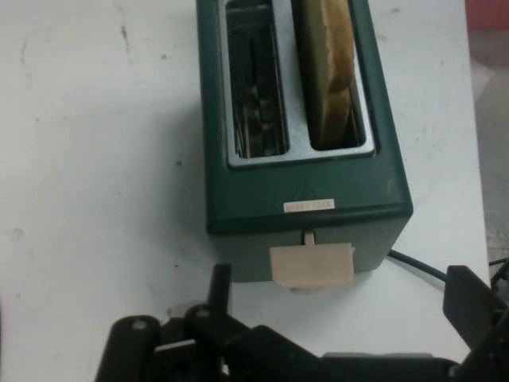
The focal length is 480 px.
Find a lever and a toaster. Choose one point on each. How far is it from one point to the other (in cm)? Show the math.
Lever: at (312, 265), depth ~ 31.1 cm
Toaster: at (306, 187), depth ~ 29.7 cm
Gap across the image ~ 5.1 cm
Depth gap = 31.1 - 29.7 = 1.4 cm
Straight-line distance = sqrt(gap across the image**2 + depth gap**2) = sqrt(5.1**2 + 1.4**2) = 5.3 cm
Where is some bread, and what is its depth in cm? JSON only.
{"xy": [333, 60], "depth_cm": 28.0}
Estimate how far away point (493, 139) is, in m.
1.15
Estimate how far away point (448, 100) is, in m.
0.50
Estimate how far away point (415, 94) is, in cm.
50.7
